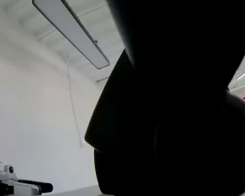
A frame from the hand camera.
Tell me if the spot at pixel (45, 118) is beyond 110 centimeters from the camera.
yes

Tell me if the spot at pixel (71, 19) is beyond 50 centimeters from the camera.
yes

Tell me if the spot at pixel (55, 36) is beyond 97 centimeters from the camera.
yes

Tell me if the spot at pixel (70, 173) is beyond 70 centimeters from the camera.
yes

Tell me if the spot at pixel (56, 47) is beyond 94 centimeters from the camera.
yes

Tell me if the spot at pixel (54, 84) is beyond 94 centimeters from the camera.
yes

